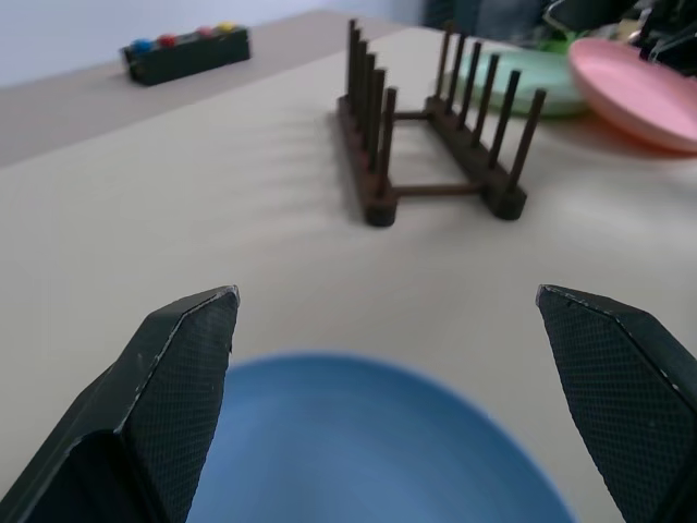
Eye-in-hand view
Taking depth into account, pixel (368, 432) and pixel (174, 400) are 128 millimetres apart.
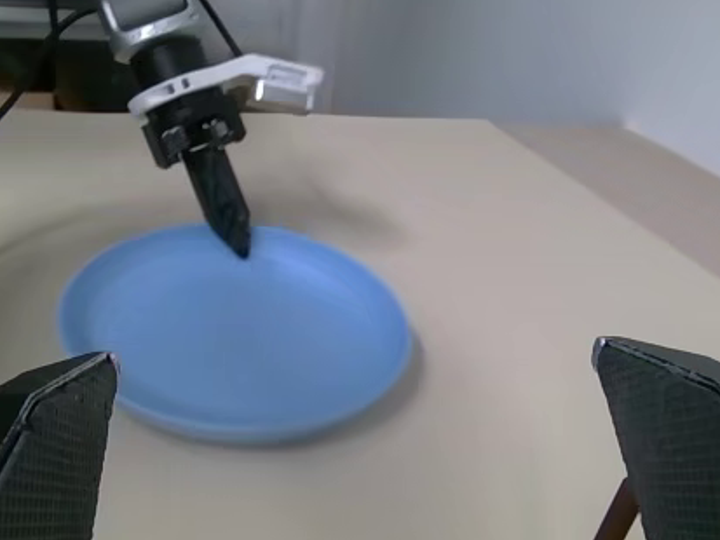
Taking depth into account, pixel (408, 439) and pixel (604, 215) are 396 millimetres apart.
